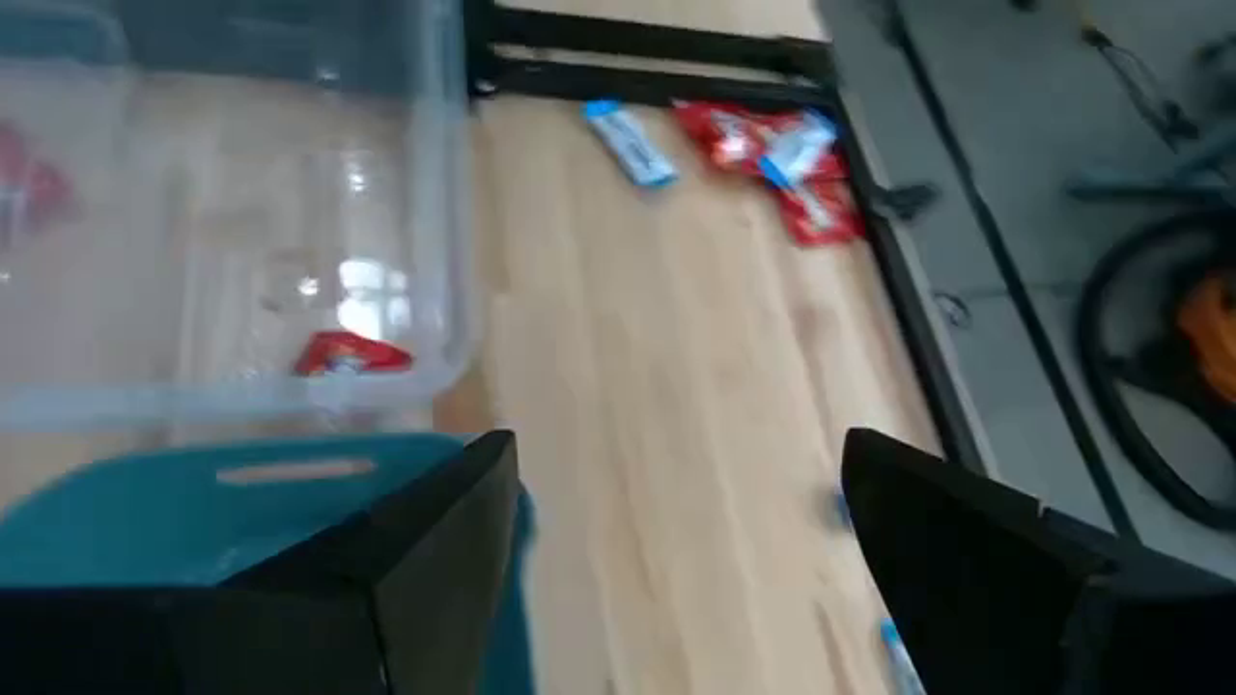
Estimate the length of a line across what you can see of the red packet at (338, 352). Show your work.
Actual size ≈ 5.5 cm
Opposite edges: (301, 354), (399, 349)
Size in the image = √((399 - 301)² + (354 - 349)²) = 98 px
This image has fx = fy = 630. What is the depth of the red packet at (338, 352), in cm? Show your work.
Distance = focal length · actual size / size in the image = 630 · 5.5 / 98 = 35.4 cm
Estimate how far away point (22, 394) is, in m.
0.197
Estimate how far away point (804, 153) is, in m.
0.525
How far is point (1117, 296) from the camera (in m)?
1.972
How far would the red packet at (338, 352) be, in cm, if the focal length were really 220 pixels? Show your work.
Distance = focal length · actual size / size in the image = 220 · 5.5 / 98 = 12.3 cm
